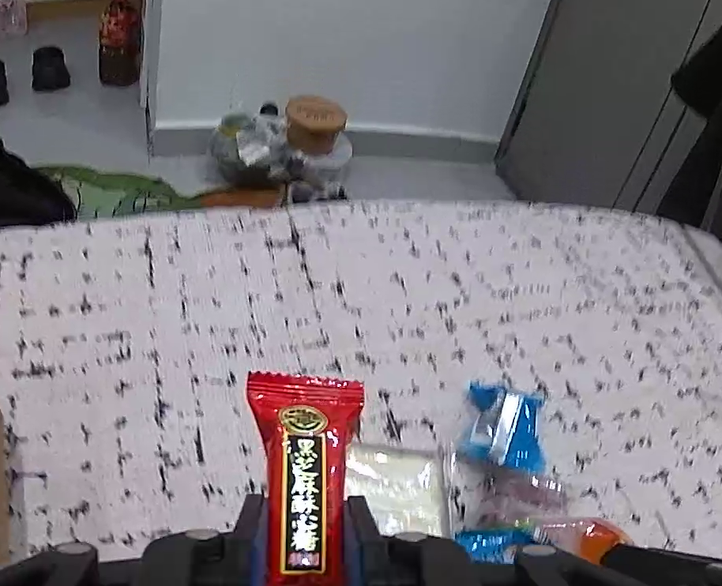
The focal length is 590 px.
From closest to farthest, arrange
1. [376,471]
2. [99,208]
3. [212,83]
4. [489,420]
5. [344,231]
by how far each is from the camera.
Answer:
1. [376,471]
2. [489,420]
3. [344,231]
4. [99,208]
5. [212,83]

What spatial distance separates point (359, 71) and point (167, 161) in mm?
503

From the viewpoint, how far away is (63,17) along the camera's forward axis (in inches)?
76.62

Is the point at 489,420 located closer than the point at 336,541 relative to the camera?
No

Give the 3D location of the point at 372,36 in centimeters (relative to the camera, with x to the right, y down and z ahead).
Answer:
(3.7, -60.5, 129.3)

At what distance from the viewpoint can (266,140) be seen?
121.1cm

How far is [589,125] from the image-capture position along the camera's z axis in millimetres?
1283

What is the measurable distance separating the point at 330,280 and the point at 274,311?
4.4 cm

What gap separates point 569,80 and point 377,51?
0.470 meters

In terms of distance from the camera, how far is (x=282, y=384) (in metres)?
0.165

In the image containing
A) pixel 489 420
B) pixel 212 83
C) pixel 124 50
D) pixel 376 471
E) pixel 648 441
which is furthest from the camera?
pixel 124 50

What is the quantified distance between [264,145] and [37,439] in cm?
101.1

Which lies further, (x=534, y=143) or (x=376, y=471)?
(x=534, y=143)

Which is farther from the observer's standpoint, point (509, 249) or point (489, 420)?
point (509, 249)

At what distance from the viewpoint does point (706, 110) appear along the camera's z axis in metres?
0.675

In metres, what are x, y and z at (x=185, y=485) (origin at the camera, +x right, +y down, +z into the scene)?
(-0.082, 0.089, 0.255)

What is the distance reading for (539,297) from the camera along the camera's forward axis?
402 mm

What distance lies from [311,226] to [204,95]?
1.007 meters

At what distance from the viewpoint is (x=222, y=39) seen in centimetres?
119.5

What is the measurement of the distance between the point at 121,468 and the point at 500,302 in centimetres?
26.2

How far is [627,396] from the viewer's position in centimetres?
35.1

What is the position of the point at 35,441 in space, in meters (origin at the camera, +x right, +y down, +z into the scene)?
(-0.165, 0.072, 0.259)

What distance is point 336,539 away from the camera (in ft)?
0.438
